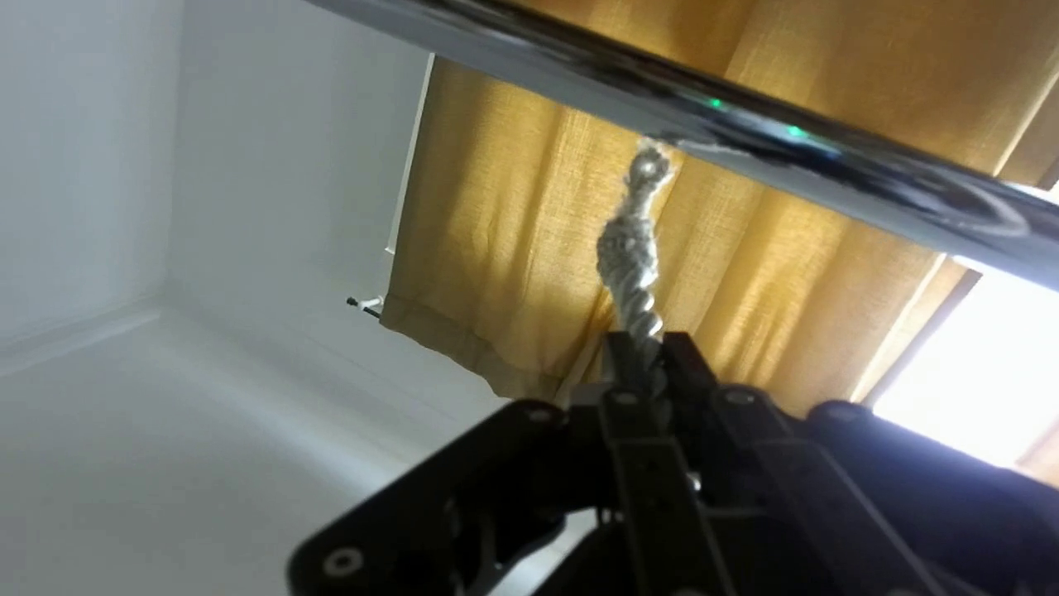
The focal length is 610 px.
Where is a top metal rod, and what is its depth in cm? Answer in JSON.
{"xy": [828, 140], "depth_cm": 18.1}
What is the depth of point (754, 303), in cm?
103.0
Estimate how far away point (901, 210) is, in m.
0.181
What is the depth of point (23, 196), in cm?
129.0
